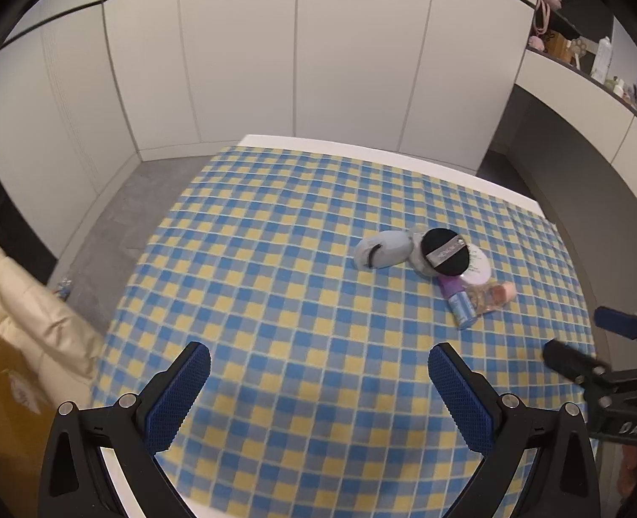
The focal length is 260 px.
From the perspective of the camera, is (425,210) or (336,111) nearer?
(425,210)

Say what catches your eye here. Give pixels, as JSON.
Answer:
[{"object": "cream padded jacket", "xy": [33, 319]}, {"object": "cluttered shelf", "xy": [583, 52]}]

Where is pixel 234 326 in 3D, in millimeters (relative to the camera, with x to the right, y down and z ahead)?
(-69, 54, 200)

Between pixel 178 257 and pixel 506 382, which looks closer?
pixel 506 382

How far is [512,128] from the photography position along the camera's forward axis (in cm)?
128.8

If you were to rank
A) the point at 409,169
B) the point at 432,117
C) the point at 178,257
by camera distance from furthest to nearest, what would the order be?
1. the point at 432,117
2. the point at 409,169
3. the point at 178,257

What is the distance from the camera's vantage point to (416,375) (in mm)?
182

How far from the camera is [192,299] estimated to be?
8.29 inches

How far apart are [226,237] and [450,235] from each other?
0.736 ft

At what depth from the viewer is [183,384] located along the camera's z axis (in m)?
0.079

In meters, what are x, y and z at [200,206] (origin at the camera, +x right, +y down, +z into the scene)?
(-0.140, -0.063, 0.281)

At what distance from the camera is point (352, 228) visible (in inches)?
10.64

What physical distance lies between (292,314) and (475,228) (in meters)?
0.249

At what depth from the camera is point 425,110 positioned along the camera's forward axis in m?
0.892

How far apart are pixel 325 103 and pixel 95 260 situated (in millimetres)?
1131

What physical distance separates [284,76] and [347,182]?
2.726 ft

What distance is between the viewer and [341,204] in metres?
0.291

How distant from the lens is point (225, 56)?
75.0 cm
